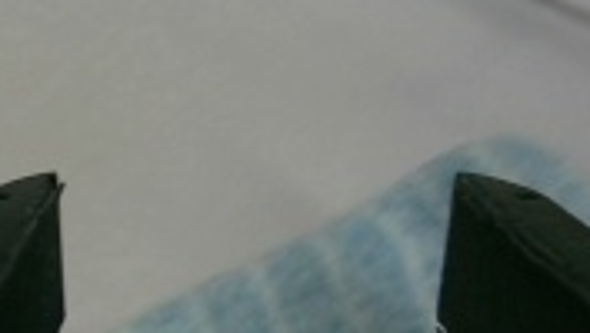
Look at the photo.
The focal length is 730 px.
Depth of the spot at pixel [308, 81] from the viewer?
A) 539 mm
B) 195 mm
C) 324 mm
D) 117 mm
B)
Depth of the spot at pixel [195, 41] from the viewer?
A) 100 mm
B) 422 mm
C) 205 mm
C)
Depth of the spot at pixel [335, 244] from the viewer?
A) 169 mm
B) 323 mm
A)
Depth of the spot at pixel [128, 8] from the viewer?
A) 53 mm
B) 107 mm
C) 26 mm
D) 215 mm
D)
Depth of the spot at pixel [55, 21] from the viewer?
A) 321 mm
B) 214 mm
B)
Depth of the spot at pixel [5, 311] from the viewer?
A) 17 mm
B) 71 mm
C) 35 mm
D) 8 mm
B)
